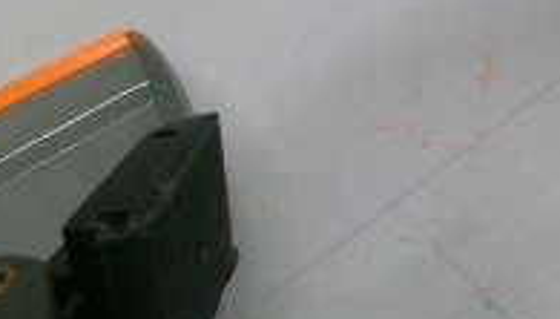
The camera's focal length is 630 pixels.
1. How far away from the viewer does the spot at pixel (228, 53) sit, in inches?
9.2 in.
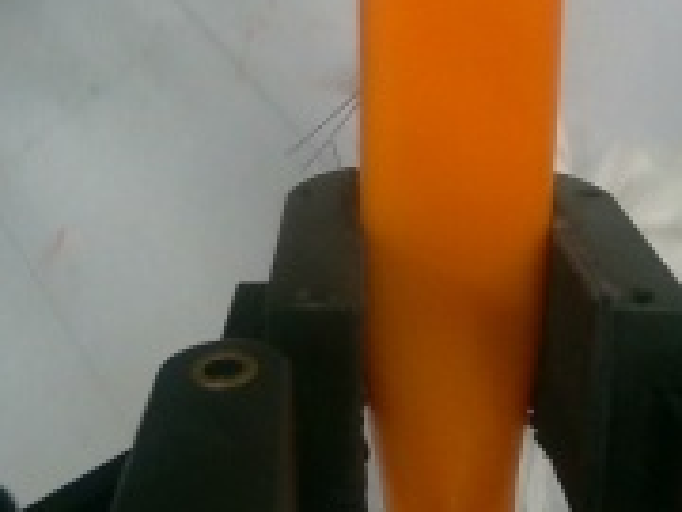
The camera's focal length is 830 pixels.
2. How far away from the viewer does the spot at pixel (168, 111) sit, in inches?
10.7 in.
